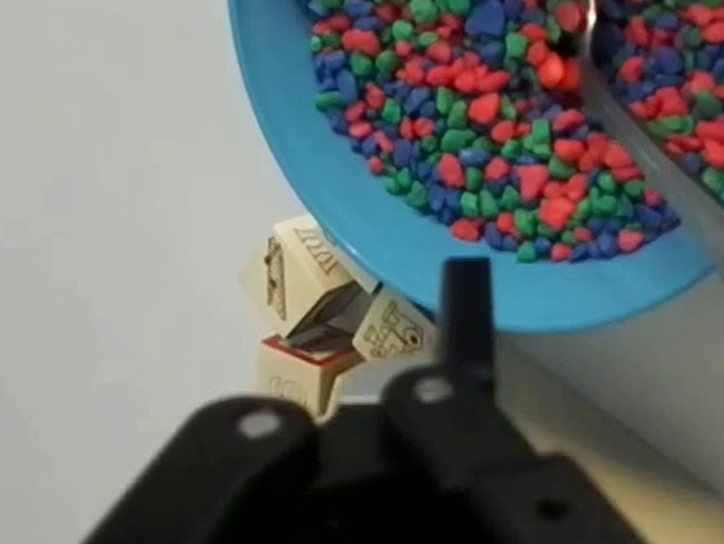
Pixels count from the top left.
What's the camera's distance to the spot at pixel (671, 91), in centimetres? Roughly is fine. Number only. 28
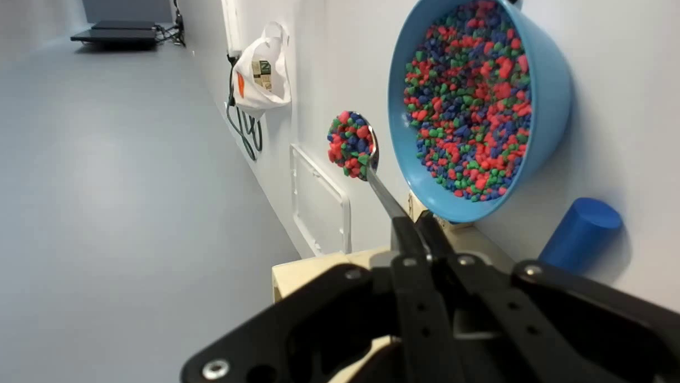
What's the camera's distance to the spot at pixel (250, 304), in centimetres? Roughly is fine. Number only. 96
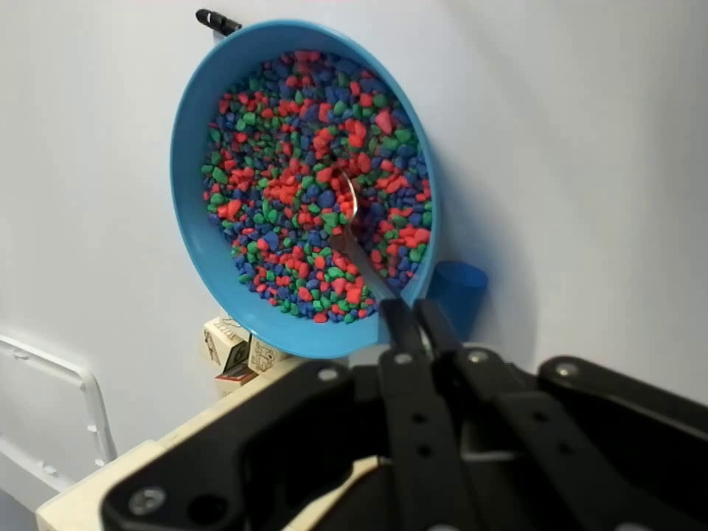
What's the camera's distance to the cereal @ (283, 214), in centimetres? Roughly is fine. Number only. 33
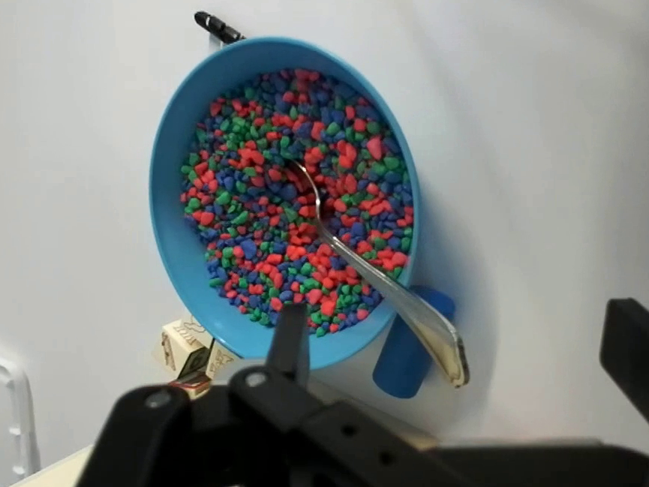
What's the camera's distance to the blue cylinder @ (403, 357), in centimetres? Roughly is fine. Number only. 32
